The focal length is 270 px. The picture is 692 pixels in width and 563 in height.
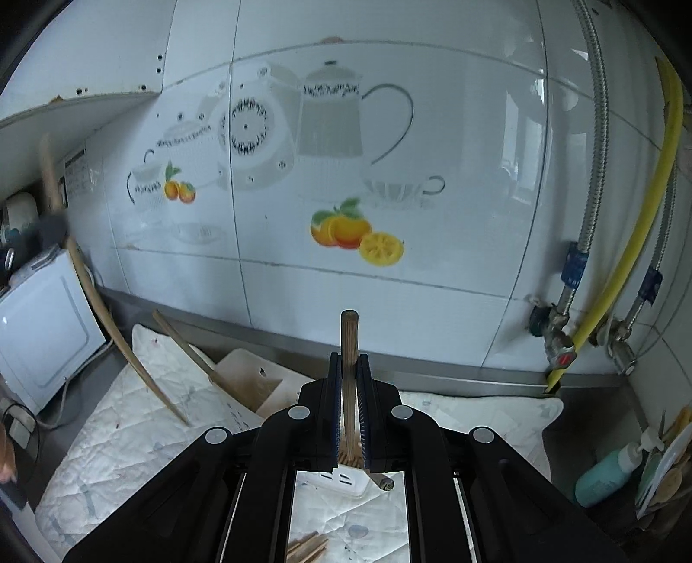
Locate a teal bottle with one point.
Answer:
(605, 476)

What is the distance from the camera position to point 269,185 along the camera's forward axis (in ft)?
0.854

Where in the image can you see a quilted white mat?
(130, 433)

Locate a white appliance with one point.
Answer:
(39, 329)

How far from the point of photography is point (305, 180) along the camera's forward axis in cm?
25.1

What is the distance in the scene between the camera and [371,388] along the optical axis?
0.307 feet

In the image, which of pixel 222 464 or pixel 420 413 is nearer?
pixel 222 464

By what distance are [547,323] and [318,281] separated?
0.273 metres

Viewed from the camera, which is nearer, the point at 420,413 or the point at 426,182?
the point at 420,413

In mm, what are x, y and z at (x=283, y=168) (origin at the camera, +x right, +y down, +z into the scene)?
(-63, -130, 248)

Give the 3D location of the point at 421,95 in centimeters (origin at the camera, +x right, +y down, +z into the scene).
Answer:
(6.8, -17.8, 18.3)

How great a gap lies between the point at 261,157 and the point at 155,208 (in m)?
0.205

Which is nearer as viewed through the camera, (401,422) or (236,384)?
(401,422)

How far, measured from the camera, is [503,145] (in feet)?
0.612

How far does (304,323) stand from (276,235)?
121 mm

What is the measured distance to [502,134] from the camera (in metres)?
0.181

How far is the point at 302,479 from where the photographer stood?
0.893ft

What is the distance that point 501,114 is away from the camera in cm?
17.1

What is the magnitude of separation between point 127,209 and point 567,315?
63.8 cm

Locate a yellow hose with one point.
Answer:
[633,250]

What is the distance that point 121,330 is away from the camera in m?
0.487
